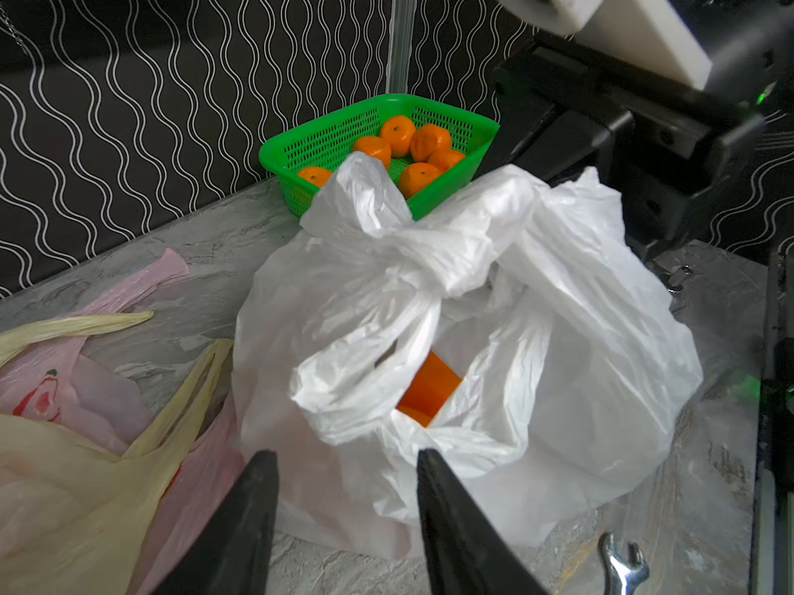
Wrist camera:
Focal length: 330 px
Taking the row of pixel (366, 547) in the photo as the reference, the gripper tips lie above it.
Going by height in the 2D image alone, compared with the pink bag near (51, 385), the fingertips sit lower.
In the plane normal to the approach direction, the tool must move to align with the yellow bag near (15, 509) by 23.2 cm to the left and 14.8 cm down.
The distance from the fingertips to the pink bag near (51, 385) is 39.1 cm.
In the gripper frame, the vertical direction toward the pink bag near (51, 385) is down.
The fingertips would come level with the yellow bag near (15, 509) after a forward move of 7.7 cm.
